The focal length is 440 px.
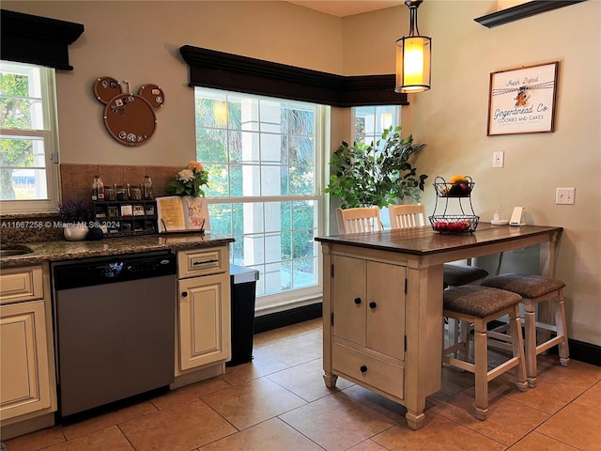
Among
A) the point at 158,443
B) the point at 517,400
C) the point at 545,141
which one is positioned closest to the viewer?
the point at 158,443

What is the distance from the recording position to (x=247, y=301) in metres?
2.91

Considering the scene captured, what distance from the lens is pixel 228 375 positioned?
2.76 meters

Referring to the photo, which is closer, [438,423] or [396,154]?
[438,423]

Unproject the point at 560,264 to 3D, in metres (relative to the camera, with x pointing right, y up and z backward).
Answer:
(1.80, -0.27, -3.02)

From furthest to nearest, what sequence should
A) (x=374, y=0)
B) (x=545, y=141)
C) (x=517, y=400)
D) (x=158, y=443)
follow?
1. (x=374, y=0)
2. (x=545, y=141)
3. (x=517, y=400)
4. (x=158, y=443)

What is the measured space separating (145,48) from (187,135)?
0.61 meters

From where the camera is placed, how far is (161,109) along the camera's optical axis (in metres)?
2.93

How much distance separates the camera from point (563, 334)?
2.84m

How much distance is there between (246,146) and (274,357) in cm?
163

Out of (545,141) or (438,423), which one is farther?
(545,141)

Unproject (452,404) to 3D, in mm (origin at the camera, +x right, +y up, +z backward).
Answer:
(829, -978, -2381)

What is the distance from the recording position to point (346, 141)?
3955mm

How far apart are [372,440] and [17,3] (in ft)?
9.61

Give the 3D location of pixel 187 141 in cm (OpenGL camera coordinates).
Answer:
(-80, 59, -306)

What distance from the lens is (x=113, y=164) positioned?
275cm

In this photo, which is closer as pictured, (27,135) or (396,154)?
(27,135)

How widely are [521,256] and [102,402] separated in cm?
290

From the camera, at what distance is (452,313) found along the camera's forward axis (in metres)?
2.27

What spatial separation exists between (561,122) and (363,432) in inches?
93.2

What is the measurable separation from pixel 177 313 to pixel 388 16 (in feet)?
9.80

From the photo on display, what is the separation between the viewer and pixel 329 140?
389 centimetres

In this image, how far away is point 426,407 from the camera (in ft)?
7.72
